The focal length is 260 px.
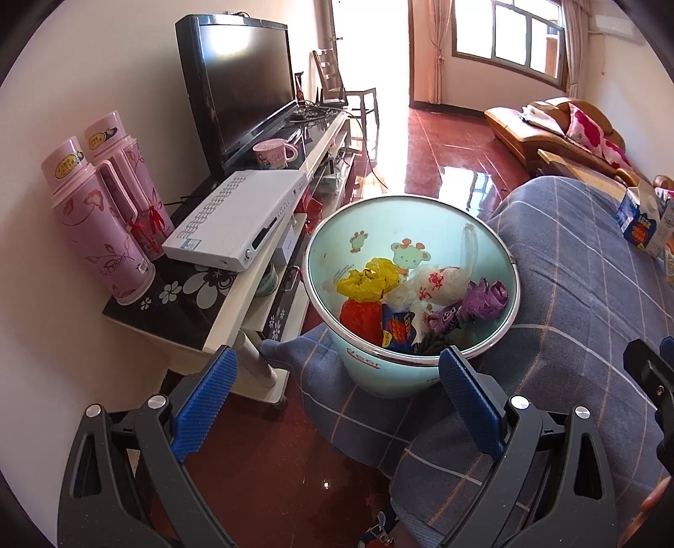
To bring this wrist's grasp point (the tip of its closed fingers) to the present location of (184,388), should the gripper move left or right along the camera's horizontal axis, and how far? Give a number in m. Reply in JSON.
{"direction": "left", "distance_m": 0.054}

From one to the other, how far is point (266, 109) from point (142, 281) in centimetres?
75.7

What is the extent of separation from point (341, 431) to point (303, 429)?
0.45 metres

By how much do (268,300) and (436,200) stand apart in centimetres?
46.5

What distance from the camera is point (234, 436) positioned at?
0.69m

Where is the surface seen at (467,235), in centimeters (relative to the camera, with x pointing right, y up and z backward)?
(15.5, 5.0, -28.0)

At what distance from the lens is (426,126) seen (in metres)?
2.32

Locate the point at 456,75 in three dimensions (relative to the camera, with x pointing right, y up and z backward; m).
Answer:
(1.527, 2.595, -2.330)

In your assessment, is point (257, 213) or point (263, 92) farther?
point (263, 92)

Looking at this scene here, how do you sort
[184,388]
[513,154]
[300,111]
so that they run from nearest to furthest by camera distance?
1. [184,388]
2. [300,111]
3. [513,154]

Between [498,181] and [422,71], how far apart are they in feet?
7.01

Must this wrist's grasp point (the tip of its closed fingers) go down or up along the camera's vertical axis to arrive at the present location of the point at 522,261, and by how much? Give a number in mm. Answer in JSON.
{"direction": "up", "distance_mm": 50}

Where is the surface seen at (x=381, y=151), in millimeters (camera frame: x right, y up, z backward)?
(351, 988, -1865)

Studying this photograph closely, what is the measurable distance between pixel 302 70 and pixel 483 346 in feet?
7.00

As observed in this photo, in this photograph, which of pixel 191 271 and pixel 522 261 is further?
pixel 191 271

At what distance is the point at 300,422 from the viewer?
2.372ft

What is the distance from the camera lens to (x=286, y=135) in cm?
98.6

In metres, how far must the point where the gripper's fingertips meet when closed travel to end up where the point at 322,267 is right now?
0.17

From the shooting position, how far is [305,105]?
1.22 metres

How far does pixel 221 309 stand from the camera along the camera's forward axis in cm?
41.7

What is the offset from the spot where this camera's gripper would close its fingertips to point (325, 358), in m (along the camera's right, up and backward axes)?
(-0.019, -0.098, -0.284)

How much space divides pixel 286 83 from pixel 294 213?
0.70m

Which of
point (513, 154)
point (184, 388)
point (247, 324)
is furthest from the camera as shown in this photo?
point (513, 154)

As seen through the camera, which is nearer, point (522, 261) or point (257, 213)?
point (522, 261)

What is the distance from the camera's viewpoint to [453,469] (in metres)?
0.19

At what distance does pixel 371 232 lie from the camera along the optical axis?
34.2cm

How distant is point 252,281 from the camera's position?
1.497ft
